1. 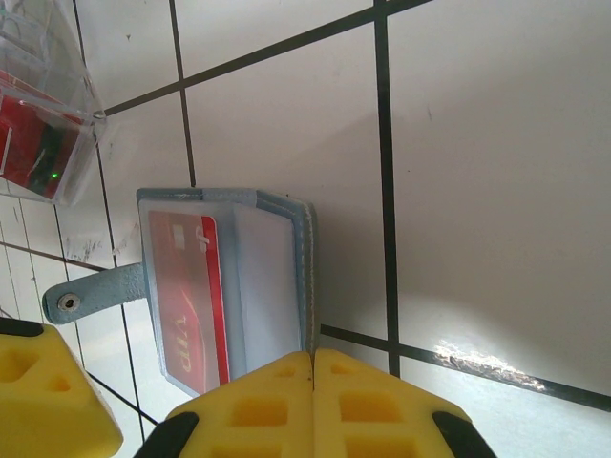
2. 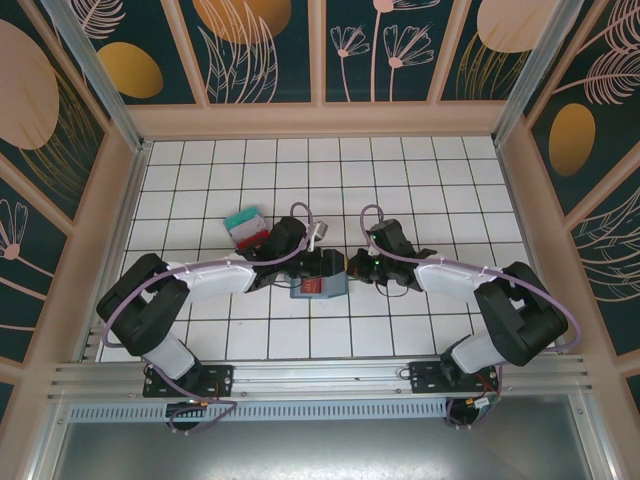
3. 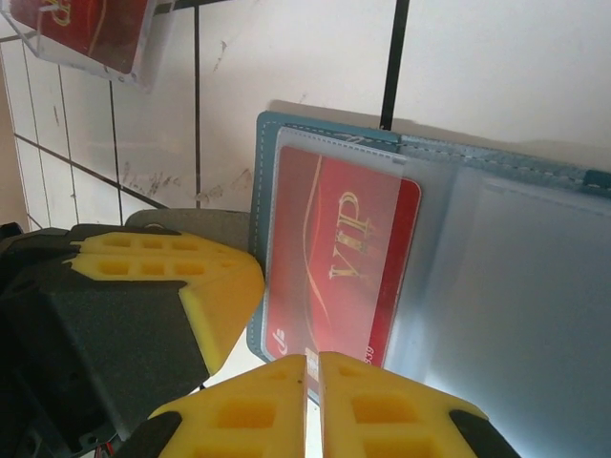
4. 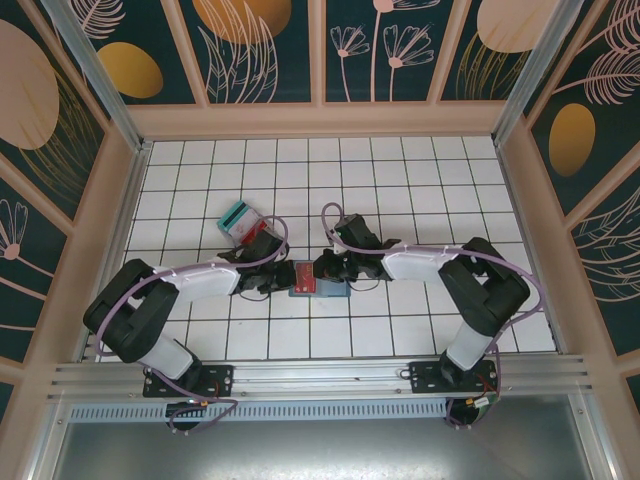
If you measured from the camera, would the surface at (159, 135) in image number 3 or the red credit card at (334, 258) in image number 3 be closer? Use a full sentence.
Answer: Weighing the surface at (159, 135) in image number 3 against the red credit card at (334, 258) in image number 3 for camera distance, the nearer is the red credit card at (334, 258) in image number 3.
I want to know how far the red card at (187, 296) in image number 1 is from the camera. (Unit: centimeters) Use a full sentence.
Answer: Along the camera's viewing axis, the red card at (187, 296) in image number 1 is 16.3 cm out.
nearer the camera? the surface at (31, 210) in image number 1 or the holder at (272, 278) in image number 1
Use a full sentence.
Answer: In the comparison between the surface at (31, 210) in image number 1 and the holder at (272, 278) in image number 1, the closer to the camera is the holder at (272, 278) in image number 1.
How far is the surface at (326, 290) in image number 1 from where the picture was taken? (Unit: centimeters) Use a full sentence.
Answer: The camera sees the surface at (326, 290) in image number 1 at a depth of 13.4 cm.
